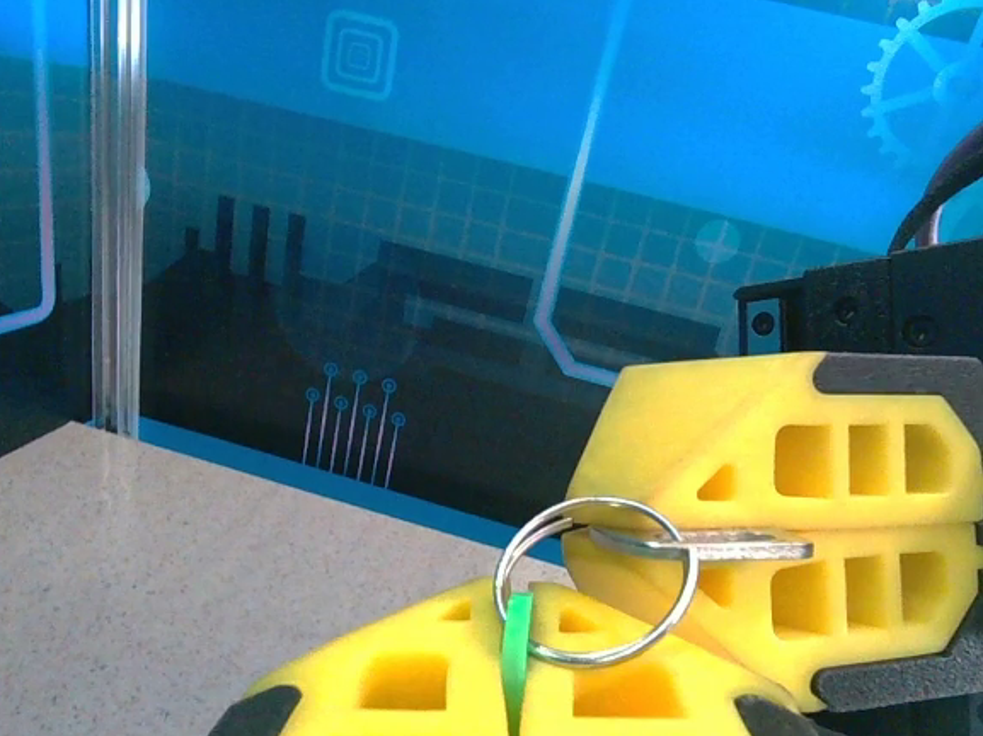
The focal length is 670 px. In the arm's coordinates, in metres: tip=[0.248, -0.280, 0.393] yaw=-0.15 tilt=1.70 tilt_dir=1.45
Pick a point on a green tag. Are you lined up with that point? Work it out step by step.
Green tag: pixel (518, 609)
Going straight down, the gripper lands at: (514, 620)
Offset right in the picture ≈ -0.002 m
Offset up in the picture ≈ -0.012 m
Picture right, in the arm's axes = (cos(yaw), sin(yaw)) = (cos(-0.15), sin(-0.15)) = (0.989, -0.149)
Picture up, in the arm's axes = (-sin(yaw), cos(yaw)) = (0.149, 0.989)
Move = offset right * picture right + offset up * picture up = -0.002 * (0.989, -0.149) + (-0.012) * (0.149, 0.989) = (-0.004, -0.012) m
New position = tip + move = (0.248, -0.280) + (-0.004, -0.012) = (0.244, -0.292) m
Distance to move = sqrt((-0.004)^2 + (-0.012)^2) = 0.013 m
Lined up (within 0.02 m)? 0.013 < 0.02, so yes
